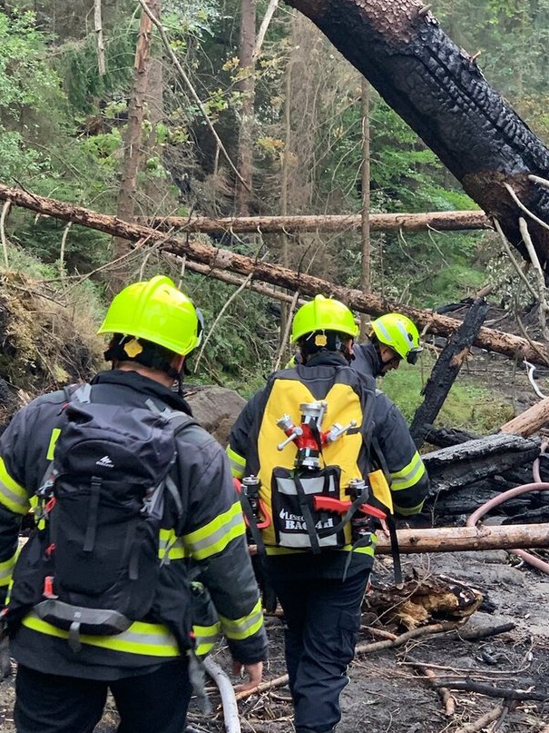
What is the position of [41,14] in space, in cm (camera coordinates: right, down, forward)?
(-417, -627, 1936)

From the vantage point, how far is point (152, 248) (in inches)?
409

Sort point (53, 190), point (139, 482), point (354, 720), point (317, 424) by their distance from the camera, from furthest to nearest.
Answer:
point (53, 190)
point (354, 720)
point (317, 424)
point (139, 482)

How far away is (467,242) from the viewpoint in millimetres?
24066

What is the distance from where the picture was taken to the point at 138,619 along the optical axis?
3253mm

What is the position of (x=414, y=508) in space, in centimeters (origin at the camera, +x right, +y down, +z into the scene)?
(69, 69, 509)

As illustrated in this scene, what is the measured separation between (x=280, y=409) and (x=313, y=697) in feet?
4.47

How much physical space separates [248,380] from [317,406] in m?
9.89

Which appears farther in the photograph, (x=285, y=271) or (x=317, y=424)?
(x=285, y=271)

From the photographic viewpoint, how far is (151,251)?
10255 millimetres

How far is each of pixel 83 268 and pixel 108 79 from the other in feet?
17.4

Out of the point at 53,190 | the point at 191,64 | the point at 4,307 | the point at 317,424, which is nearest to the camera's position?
the point at 317,424

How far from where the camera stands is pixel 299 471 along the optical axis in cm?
484

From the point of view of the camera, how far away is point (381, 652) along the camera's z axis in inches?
272

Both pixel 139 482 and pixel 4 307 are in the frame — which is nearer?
pixel 139 482

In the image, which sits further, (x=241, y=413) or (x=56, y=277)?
(x=56, y=277)

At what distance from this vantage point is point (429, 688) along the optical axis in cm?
628

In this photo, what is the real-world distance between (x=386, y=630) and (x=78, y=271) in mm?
8679

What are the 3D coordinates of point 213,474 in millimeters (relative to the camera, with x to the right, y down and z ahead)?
(-198, 352, 3389)

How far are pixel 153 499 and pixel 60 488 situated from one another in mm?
289

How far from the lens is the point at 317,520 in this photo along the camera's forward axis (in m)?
4.76

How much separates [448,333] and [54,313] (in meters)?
4.08

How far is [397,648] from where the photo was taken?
6.99 metres
